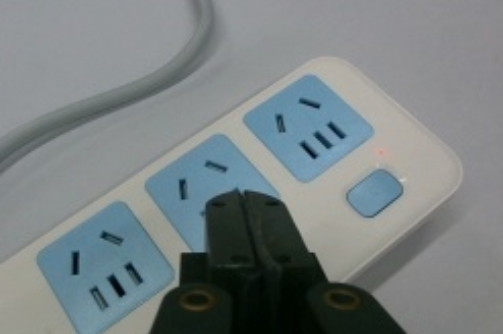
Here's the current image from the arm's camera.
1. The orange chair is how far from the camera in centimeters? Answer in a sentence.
I can't see the orange chair here.
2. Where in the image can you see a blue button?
x=375, y=192
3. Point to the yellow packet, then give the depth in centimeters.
There isn't a yellow packet in this view.
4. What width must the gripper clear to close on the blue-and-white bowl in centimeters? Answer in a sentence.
The camera can't see the blue-and-white bowl from here.
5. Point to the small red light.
x=381, y=153
